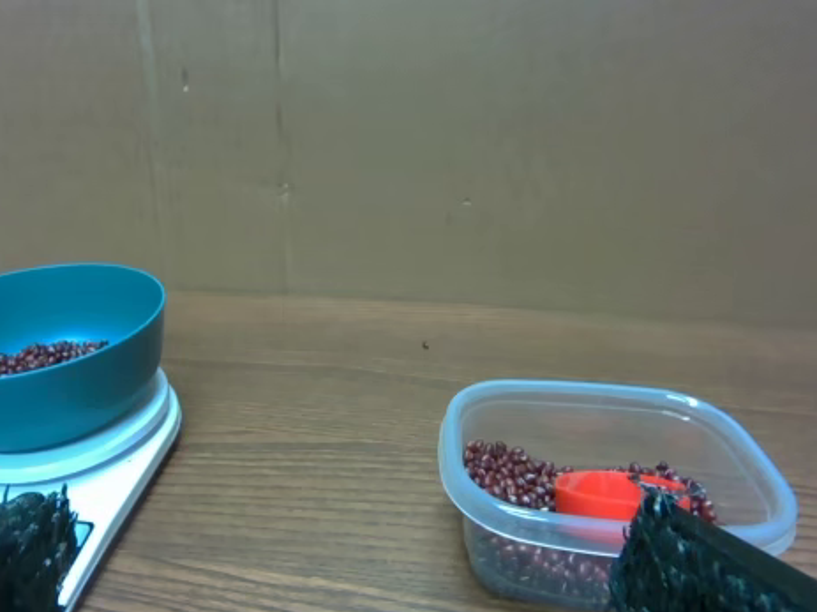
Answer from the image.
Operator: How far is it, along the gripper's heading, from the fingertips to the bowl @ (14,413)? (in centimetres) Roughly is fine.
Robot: Around 18 cm to go.
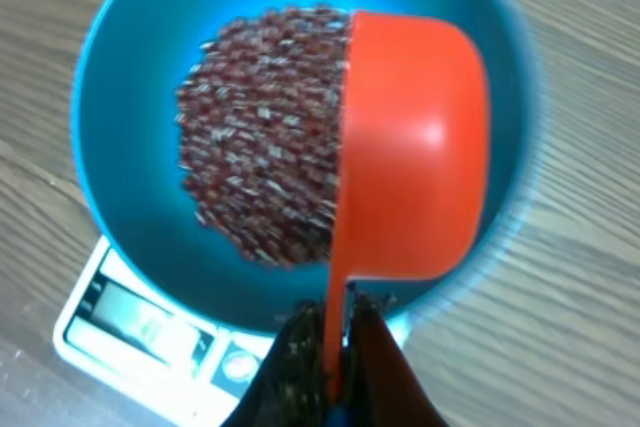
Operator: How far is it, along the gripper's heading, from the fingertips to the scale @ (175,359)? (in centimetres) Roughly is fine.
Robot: Around 11 cm to go.
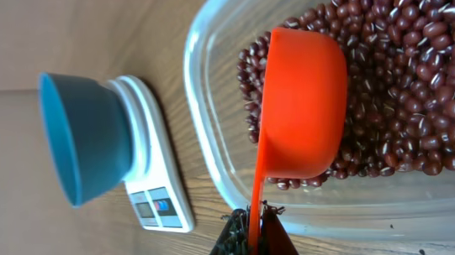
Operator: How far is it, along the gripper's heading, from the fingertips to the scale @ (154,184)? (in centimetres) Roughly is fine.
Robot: Around 21 cm to go.
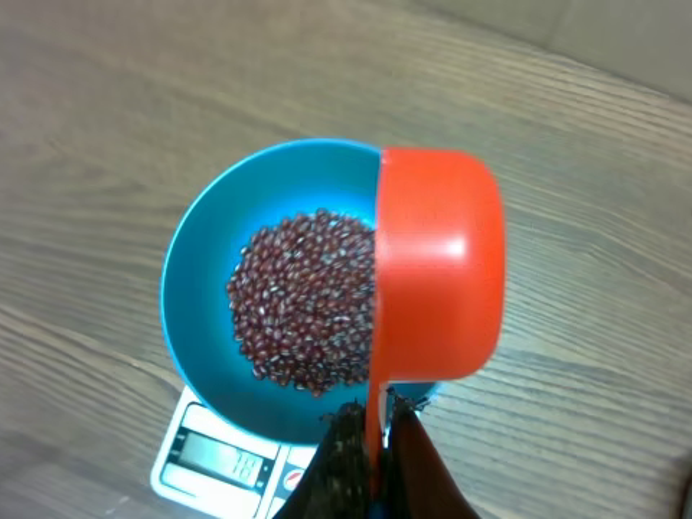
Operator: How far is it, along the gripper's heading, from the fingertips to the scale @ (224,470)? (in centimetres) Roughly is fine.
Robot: Around 14 cm to go.
